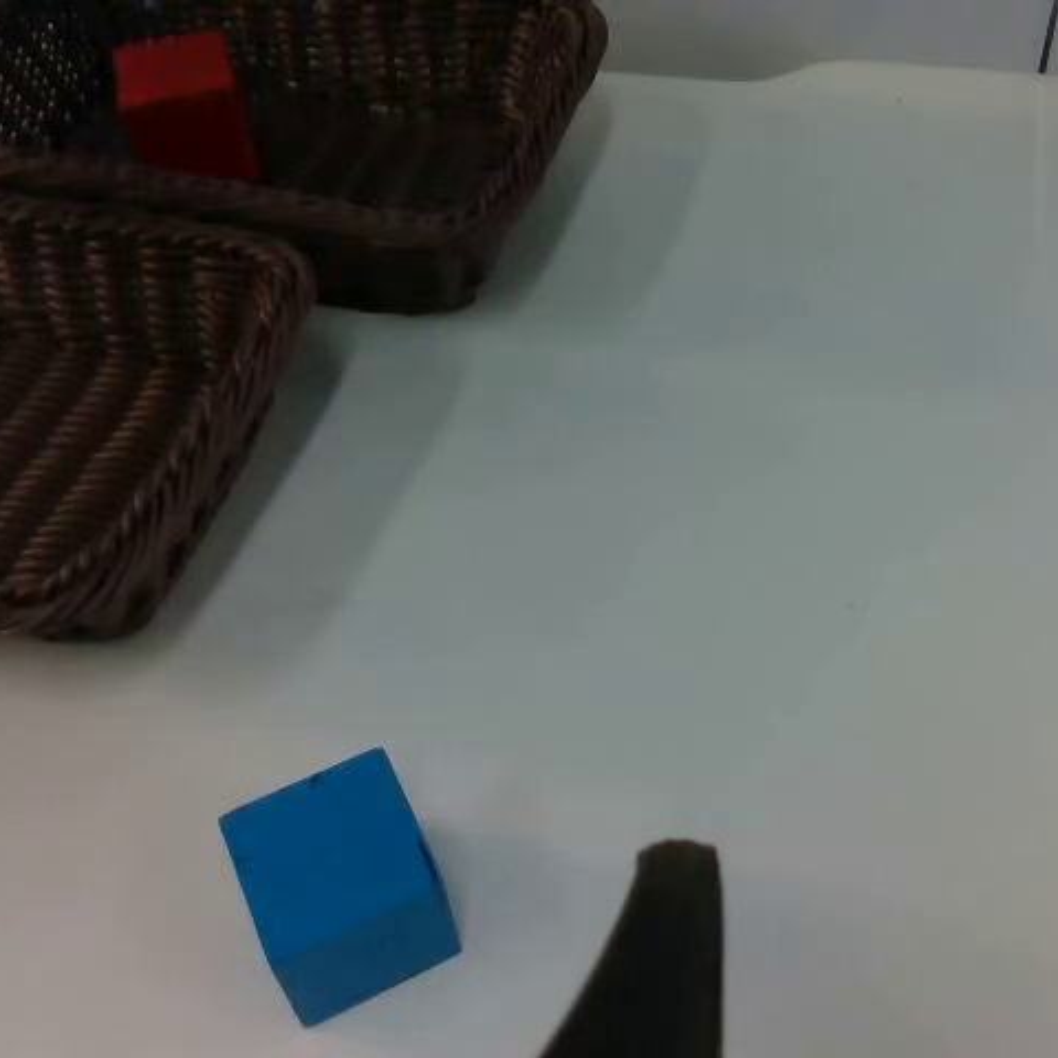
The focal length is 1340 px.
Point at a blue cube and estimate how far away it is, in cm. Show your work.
Pixel: (338, 876)
Endpoints: (297, 784), (384, 989)
Span in pixels = √((384 − 297)² + (989 − 784)²) = 223 px
Real span ≈ 6.5 cm
Distance = focal length × real span ÷ span in pixels = 1340 × 6.5 ÷ 223 = 39.1 cm
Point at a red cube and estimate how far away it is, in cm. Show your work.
Pixel: (181, 104)
Endpoints: (126, 126), (243, 101)
Span in pixels = √((243 − 126)² + (126 − 101)²) = 120 px
Real span ≈ 5.0 cm
Distance = focal length × real span ÷ span in pixels = 1340 × 5.0 ÷ 120 = 55.8 cm
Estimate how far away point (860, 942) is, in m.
0.406
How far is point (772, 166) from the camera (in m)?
0.664
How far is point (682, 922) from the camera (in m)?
0.099
